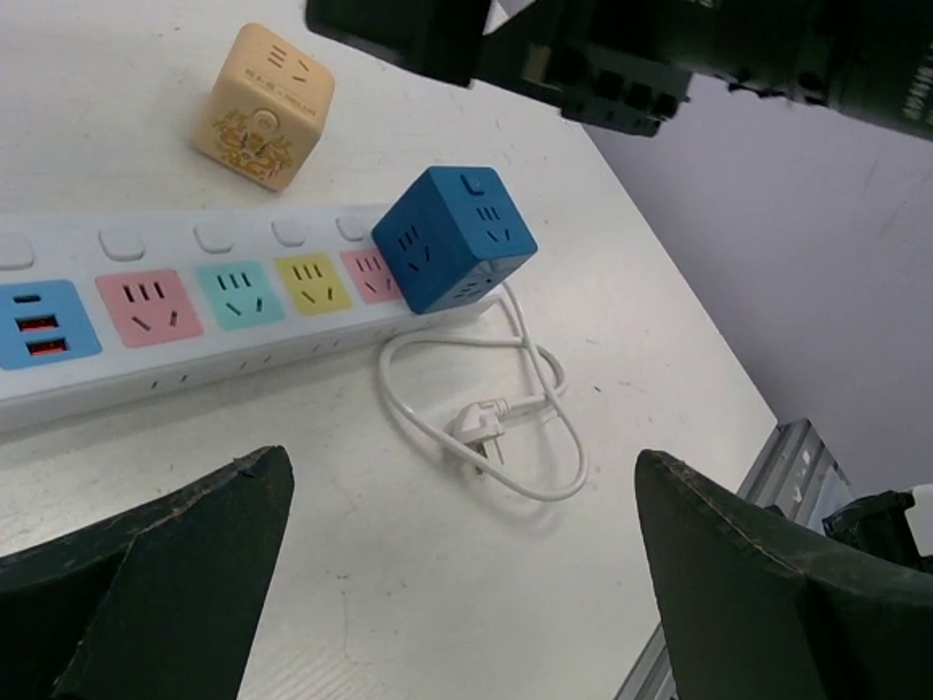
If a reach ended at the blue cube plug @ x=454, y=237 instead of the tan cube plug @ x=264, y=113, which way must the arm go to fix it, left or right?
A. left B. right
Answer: A
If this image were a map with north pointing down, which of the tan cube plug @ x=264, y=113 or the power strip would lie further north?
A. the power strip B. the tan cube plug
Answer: A
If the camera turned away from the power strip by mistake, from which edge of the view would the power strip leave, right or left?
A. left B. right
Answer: A
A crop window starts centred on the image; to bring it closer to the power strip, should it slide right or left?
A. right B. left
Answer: B
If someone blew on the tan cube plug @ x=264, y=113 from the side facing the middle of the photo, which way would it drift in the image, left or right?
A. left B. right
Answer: A
